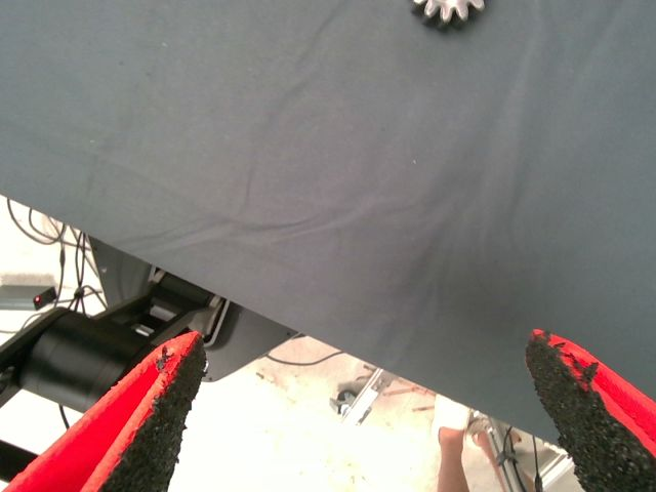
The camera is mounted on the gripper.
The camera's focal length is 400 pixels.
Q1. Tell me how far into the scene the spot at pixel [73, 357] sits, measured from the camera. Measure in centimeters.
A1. 51.9 cm

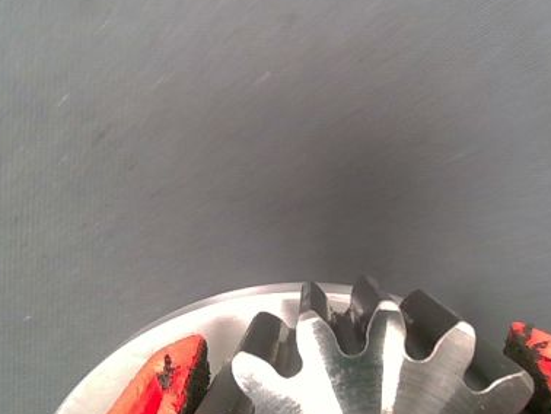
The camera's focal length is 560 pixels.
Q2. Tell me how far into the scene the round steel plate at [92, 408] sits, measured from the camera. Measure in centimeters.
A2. 13.0 cm

